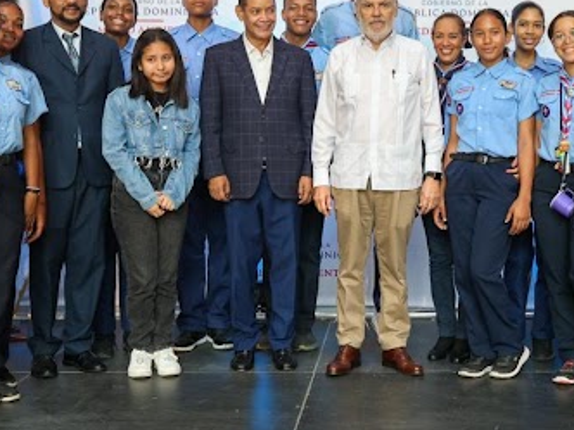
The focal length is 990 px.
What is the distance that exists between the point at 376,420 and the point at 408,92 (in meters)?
1.27

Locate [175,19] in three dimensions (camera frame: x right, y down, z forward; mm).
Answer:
(-629, -1112, 5684)

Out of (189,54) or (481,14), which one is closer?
(481,14)

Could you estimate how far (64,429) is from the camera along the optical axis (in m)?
3.38

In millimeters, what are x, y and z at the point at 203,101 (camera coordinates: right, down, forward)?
(-343, -473, 4137)

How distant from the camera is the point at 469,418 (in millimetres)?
3349

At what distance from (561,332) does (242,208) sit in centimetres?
139

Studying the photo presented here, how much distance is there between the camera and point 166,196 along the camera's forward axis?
397 cm

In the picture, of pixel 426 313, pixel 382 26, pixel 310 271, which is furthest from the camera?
pixel 426 313

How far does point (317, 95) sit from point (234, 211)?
0.60 m

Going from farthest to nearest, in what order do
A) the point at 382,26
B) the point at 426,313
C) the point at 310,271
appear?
the point at 426,313 → the point at 310,271 → the point at 382,26

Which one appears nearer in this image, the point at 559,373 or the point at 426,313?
the point at 559,373

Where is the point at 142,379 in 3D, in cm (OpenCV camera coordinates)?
(-57, 65, 406)

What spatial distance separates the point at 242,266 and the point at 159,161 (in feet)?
1.83

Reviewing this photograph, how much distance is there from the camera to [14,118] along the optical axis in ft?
12.3

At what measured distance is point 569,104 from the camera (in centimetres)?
378

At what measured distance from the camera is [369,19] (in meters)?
3.74

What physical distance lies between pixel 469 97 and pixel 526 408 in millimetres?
1250

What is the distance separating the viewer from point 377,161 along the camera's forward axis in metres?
3.83

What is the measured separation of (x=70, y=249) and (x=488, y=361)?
5.88 feet

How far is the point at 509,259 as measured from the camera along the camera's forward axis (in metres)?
4.29

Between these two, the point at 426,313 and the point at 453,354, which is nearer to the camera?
the point at 453,354

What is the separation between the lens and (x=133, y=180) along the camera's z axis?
3.93 metres
